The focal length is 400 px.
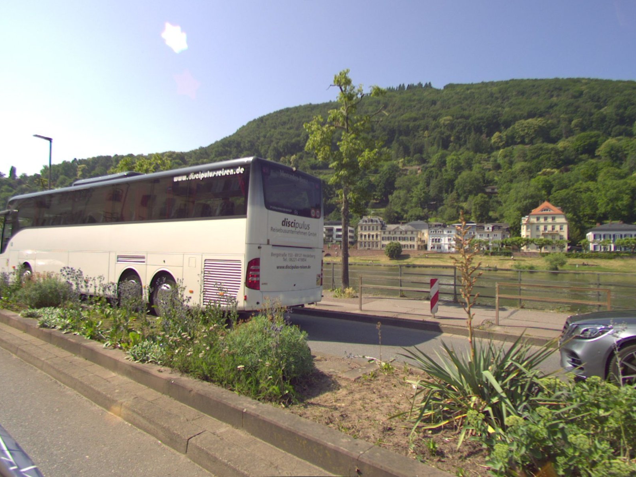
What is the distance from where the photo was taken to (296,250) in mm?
8115

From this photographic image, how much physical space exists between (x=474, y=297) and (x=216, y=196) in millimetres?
7900

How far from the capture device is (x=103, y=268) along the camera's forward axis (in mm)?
10201

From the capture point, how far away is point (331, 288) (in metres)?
9.41

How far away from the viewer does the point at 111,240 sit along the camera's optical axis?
1009cm

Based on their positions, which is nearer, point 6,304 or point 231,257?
point 231,257

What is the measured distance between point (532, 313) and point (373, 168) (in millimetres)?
5767

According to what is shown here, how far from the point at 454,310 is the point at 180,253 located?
7281 millimetres

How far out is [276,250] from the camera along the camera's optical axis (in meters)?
7.54

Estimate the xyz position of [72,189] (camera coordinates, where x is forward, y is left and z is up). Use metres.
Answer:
(11.38, 7.14, 1.40)

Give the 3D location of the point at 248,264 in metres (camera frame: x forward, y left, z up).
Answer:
(7.46, 1.31, -0.47)

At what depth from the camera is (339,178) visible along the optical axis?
484 inches

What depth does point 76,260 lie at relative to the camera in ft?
36.2

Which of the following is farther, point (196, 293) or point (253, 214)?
point (196, 293)

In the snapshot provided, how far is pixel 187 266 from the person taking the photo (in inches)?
328

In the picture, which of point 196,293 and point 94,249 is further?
point 94,249

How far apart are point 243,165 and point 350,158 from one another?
5.08 meters

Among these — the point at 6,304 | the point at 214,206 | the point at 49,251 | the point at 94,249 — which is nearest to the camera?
the point at 214,206

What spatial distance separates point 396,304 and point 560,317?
163 inches

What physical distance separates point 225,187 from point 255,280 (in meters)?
4.14

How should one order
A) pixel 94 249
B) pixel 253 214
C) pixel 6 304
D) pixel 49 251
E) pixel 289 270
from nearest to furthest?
pixel 253 214
pixel 289 270
pixel 6 304
pixel 94 249
pixel 49 251

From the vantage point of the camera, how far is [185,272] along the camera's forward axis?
329 inches

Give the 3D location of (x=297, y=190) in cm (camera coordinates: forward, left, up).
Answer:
(930, 49, 110)
